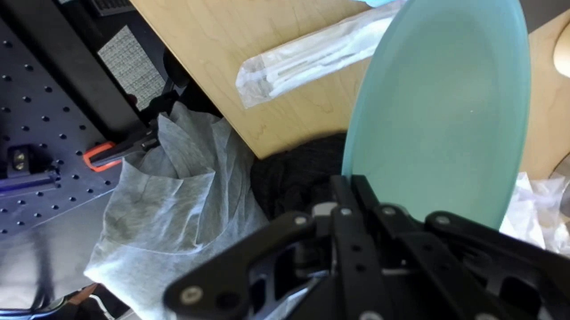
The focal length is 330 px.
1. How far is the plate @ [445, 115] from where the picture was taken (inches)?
7.6 inches
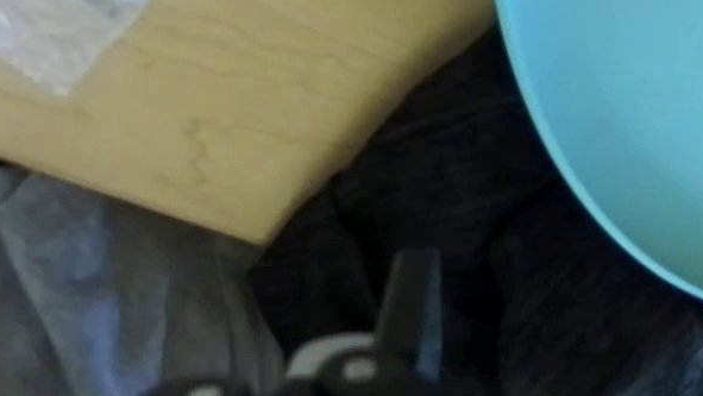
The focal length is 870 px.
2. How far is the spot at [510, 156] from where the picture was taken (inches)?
9.9 inches
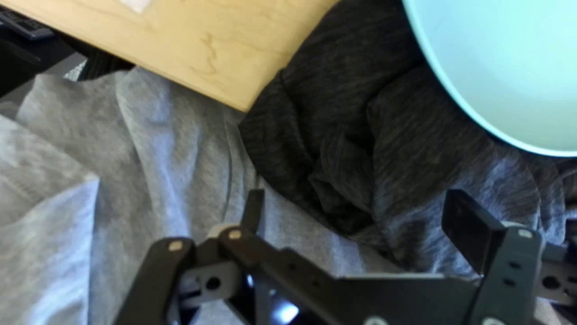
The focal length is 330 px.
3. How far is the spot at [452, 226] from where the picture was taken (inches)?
5.9 inches
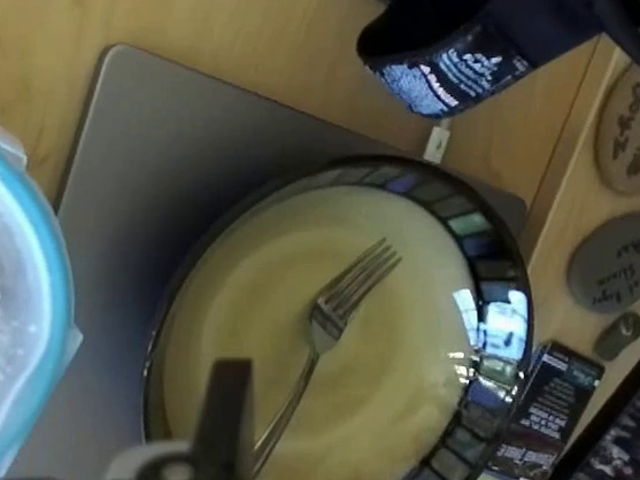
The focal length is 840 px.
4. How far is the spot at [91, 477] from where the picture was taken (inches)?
15.8 inches
